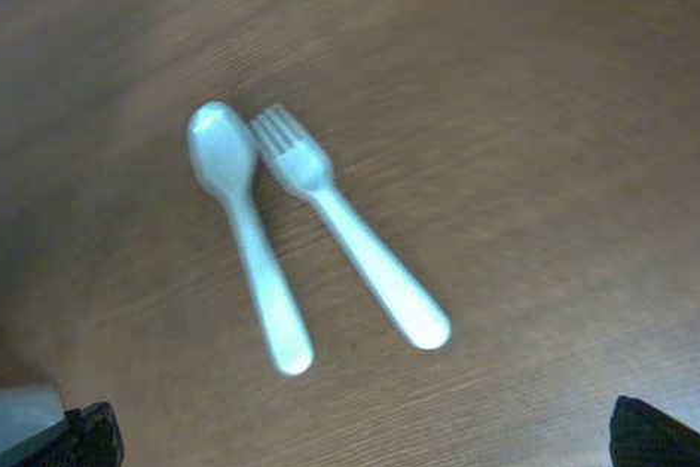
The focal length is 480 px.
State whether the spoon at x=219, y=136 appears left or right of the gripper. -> left
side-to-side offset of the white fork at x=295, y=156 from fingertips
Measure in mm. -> 34 to the left
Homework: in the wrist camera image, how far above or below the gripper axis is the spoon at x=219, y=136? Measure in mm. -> 16 up
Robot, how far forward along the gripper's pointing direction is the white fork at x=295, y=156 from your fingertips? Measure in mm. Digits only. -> 201
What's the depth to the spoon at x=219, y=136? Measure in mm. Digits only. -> 281
